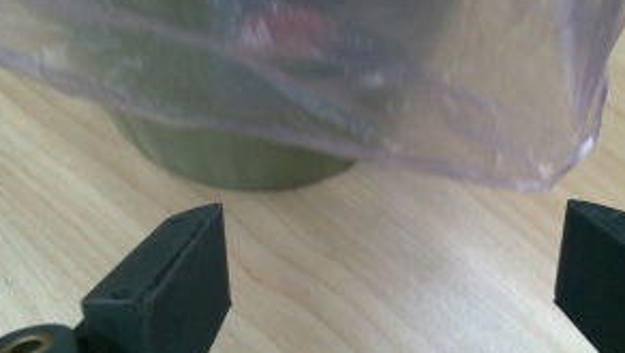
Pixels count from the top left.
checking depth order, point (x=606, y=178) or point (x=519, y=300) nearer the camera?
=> point (x=519, y=300)
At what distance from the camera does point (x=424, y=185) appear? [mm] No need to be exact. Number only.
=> 233
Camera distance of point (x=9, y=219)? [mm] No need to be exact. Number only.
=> 207
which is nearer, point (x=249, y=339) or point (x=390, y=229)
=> point (x=249, y=339)
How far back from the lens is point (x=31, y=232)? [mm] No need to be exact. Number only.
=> 205
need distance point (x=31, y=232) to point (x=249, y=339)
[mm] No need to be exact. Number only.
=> 103
